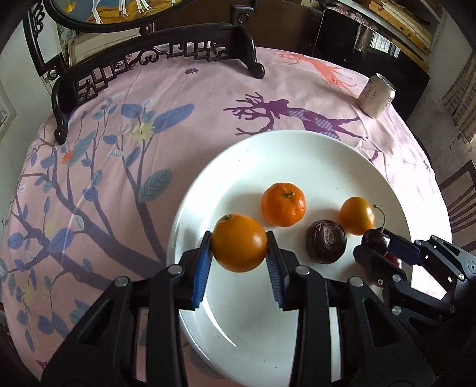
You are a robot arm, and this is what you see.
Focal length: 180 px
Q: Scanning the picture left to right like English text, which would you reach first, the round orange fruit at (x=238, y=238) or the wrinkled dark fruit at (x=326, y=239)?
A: the round orange fruit
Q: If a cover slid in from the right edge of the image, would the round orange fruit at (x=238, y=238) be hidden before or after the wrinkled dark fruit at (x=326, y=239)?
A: after
